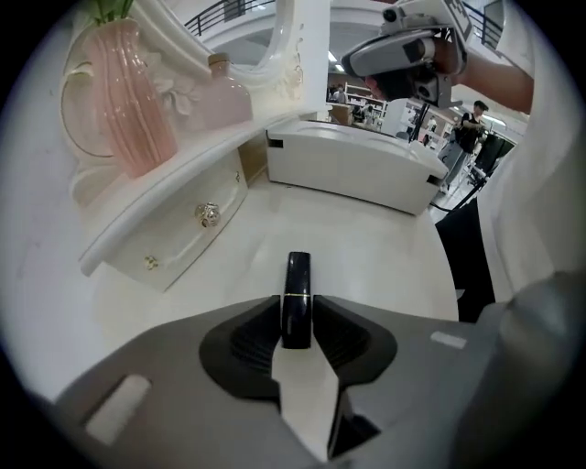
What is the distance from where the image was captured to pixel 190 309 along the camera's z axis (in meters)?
0.10

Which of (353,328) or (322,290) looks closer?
(353,328)

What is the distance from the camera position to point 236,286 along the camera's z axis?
0.11 metres

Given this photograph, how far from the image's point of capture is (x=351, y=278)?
0.12m

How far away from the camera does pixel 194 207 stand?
0.336 ft

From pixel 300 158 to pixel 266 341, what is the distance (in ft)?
0.63

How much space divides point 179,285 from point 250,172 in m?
0.18

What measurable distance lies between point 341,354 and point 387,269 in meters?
0.10

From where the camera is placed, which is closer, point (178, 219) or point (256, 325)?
point (256, 325)

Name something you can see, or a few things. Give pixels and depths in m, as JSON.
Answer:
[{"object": "dark lipstick", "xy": [298, 272], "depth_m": 0.113}]

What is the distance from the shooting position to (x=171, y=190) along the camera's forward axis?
72 millimetres

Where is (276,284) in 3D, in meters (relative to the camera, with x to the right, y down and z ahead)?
(-0.017, 0.046, 0.115)

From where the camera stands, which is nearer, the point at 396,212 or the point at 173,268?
the point at 173,268

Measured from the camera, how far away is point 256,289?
112 mm

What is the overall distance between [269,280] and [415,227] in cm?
19.7

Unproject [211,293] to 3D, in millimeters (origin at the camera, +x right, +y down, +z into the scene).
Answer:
(-75, 55, 106)

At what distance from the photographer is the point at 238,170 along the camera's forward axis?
0.494 feet

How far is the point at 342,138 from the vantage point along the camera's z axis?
14.7 centimetres
